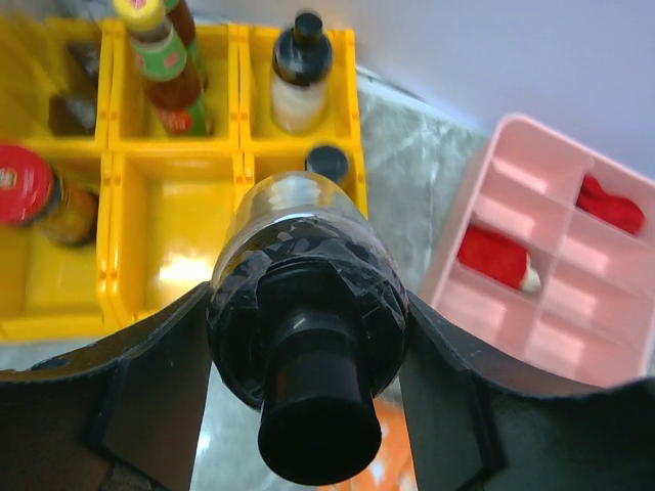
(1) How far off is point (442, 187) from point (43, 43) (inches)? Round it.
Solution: approx. 19 in
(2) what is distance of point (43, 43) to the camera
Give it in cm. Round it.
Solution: approx. 42 cm
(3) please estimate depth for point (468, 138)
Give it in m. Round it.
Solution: approx. 0.52 m
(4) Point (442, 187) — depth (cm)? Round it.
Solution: approx. 50 cm
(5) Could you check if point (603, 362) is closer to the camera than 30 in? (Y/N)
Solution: Y
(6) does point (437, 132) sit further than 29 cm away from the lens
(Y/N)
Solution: Y
